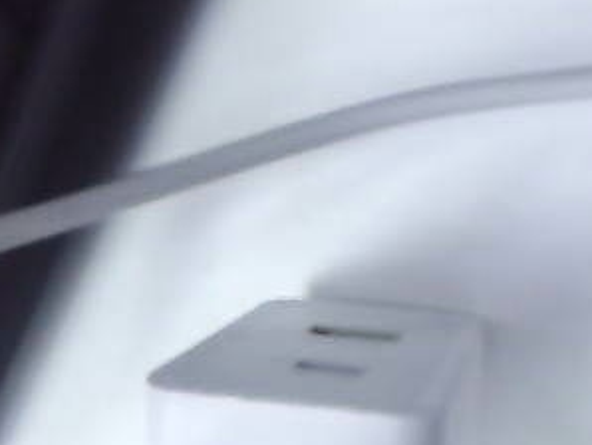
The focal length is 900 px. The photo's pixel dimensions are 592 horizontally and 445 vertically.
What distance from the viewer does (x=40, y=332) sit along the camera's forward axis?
14.9 centimetres

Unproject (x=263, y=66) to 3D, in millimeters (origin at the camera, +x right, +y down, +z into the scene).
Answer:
(-4, -21, 126)

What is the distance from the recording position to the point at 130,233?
0.14 meters

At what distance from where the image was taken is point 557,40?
0.11m

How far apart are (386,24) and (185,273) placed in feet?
0.15

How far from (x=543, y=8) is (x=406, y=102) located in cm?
2.0

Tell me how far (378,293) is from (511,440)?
2.7 centimetres

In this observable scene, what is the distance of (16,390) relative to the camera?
154 millimetres

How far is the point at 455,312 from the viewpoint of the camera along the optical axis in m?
0.12

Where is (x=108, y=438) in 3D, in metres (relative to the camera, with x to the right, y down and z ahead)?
(-0.030, 0.035, 0.147)

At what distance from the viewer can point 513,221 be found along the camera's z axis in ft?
0.37

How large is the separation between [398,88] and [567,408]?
0.154ft

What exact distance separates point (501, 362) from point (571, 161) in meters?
0.03

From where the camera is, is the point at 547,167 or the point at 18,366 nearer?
the point at 547,167

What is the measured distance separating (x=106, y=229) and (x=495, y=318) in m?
0.06

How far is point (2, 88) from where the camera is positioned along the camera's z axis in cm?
12.3

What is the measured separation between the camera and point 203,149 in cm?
13.1

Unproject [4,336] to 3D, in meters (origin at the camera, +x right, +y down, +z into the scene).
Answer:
(-0.044, 0.018, 0.142)

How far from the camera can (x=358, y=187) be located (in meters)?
0.12

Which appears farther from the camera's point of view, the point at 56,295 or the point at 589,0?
the point at 56,295

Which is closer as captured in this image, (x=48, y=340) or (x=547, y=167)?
(x=547, y=167)
